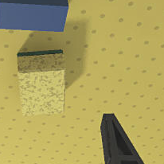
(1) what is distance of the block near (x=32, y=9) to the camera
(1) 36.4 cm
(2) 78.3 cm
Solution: 1
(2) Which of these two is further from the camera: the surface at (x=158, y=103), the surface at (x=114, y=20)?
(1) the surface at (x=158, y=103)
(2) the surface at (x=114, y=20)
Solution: 1
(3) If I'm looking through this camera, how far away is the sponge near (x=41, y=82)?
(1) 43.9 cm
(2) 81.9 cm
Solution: 1
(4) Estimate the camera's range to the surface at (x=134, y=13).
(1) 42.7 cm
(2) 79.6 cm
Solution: 1
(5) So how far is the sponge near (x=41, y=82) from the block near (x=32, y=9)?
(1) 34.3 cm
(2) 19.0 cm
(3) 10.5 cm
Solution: 3
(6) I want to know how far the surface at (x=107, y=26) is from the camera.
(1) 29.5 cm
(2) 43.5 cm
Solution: 2
